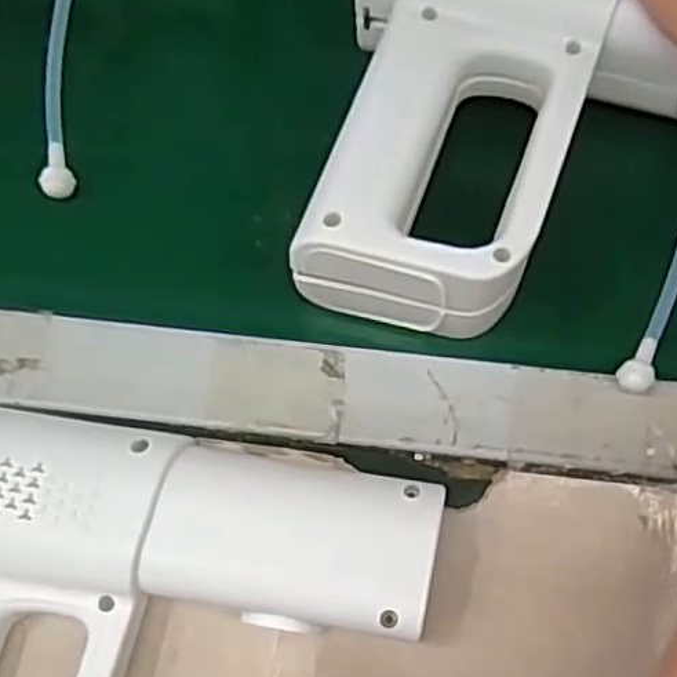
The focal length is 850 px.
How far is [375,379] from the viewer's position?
35.0 cm

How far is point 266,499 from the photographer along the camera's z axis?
321 mm

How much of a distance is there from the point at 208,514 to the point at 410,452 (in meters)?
0.085

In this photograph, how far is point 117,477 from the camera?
320 millimetres

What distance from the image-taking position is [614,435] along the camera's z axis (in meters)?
0.339

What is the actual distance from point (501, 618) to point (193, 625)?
11.7 centimetres

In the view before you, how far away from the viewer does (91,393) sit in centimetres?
35.8

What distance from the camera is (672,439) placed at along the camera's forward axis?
335 millimetres

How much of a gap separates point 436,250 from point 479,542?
0.369ft

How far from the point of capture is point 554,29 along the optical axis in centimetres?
35.8

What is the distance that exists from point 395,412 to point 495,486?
0.165ft

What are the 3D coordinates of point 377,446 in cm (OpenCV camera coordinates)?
(1.7, 4.6, 34.3)

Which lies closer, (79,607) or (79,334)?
(79,607)

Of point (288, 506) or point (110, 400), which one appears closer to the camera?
point (288, 506)

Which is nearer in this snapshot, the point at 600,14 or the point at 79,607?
the point at 79,607

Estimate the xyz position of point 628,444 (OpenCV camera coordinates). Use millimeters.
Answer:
(118, 45, 337)

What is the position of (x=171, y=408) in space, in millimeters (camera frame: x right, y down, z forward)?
(-68, 32, 354)

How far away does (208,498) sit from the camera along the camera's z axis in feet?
1.053

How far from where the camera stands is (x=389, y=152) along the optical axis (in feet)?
1.090

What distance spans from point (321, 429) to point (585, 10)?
19.5cm

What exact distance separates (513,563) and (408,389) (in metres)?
0.082
